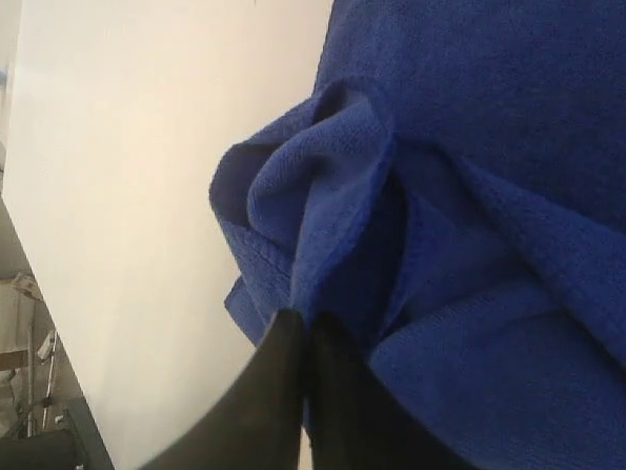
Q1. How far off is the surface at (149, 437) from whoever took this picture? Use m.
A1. 0.406

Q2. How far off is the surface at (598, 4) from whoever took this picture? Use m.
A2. 0.151

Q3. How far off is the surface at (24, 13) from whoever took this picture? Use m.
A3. 0.802

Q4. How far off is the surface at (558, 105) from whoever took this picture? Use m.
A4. 0.160

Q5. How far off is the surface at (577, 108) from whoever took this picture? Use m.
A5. 0.155

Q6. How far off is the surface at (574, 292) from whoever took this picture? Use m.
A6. 0.146

